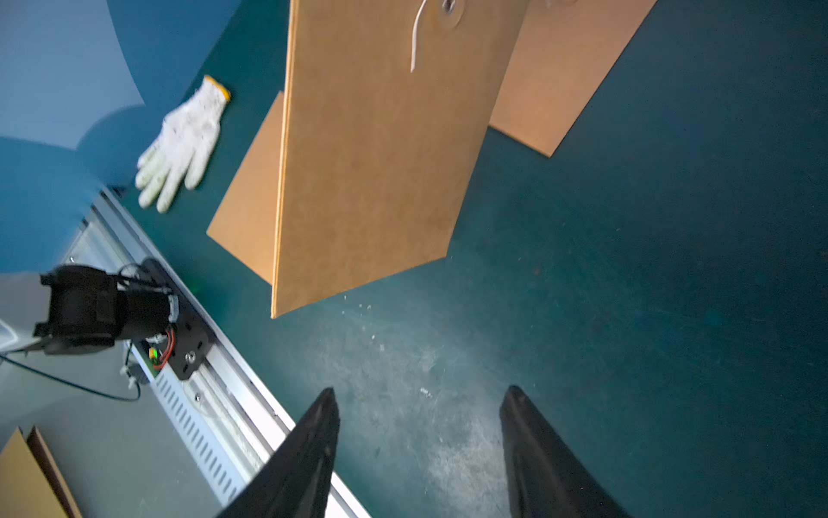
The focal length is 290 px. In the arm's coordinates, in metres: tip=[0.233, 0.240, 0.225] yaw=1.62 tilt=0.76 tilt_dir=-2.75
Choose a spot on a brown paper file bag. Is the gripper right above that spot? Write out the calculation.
Brown paper file bag: at (371, 157)
Spot straight below the gripper: (480, 349)
Offset right in the picture ≈ -0.041 m
Offset up in the picture ≈ 0.111 m
Picture right, in the arm's axes = (cos(yaw), sin(yaw)) = (cos(1.62), sin(1.62)) = (-0.049, 0.999)
Picture up, in the arm's axes = (-sin(yaw), cos(yaw)) = (-0.999, -0.049)
Move = offset right × picture right + offset up × picture up = -0.041 × (-0.049, 0.999) + 0.111 × (-0.999, -0.049) = (-0.109, -0.046) m
New position = tip + move = (0.233, 0.240) + (-0.109, -0.046) = (0.124, 0.194) m
Distance to move = √((-0.109)² + (-0.046)²) = 0.118 m
Lined up (within 0.02 m)? 0.118 ≥ 0.02, so no
